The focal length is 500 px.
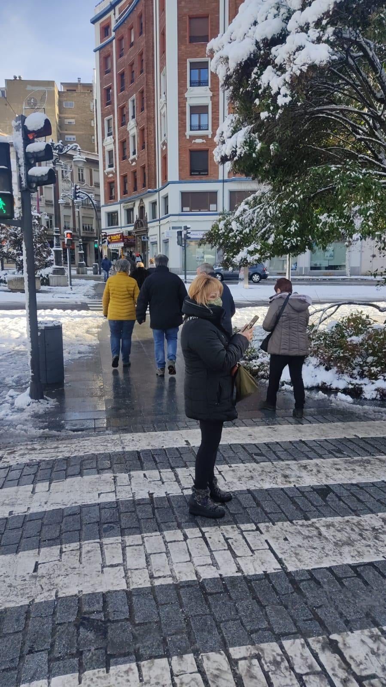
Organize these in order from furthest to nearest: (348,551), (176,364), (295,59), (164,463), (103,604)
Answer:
(176,364) > (295,59) > (164,463) > (348,551) > (103,604)

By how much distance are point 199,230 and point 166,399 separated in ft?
105

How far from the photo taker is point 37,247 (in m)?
26.4

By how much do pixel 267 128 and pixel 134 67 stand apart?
43.4 meters

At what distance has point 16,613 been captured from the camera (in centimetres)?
274

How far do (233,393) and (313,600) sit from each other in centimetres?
142

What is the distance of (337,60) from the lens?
681cm

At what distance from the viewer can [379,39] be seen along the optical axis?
20.8ft

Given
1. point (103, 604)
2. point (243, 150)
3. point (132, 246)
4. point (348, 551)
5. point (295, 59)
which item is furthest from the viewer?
point (132, 246)

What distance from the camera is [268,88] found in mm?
6473

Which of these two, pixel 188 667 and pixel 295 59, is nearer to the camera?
pixel 188 667

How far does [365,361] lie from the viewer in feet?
25.0

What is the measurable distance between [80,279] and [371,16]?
32367 mm

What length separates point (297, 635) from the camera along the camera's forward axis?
2.56 meters

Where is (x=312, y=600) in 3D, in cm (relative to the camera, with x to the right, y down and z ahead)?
(68, 145, 283)

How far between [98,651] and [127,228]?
48110mm

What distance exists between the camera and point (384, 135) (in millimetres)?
7617

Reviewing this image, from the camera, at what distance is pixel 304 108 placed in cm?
705

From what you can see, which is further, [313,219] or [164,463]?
[313,219]

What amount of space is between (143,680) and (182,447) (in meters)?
2.90

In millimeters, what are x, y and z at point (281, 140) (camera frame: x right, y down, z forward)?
(1274, -2934, 7234)

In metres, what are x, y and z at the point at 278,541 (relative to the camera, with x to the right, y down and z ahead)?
(0.58, 1.34, 3.39)

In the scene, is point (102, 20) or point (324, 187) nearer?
point (324, 187)
